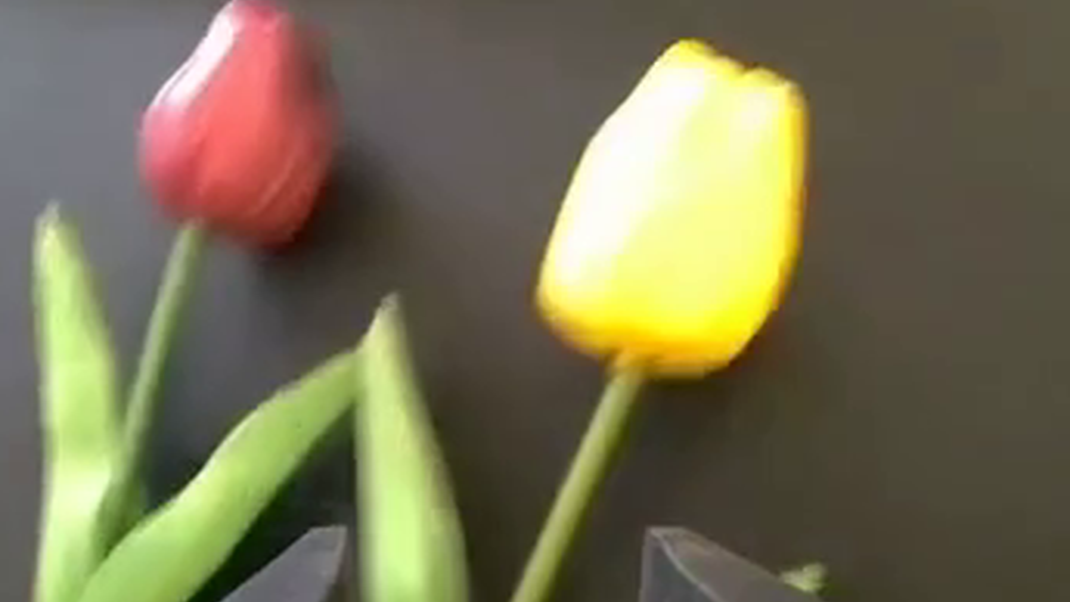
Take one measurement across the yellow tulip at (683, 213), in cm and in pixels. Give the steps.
Real size ≈ 3.6 cm
Edge pixels: (578, 170), (796, 260)
Apparent size = sqrt((796 - 578)^2 + (260 - 170)^2) = 236 px
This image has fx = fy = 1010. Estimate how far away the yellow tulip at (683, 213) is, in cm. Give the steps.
Distance = focal length * real size / apparent size = 1010 * 3.6 / 236 = 15.4 cm
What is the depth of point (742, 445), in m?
0.167
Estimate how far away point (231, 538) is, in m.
0.177
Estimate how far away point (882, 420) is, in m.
0.162
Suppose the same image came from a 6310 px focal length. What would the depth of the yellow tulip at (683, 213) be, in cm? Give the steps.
Distance = focal length * real size / apparent size = 6310 * 3.6 / 236 = 96.3 cm
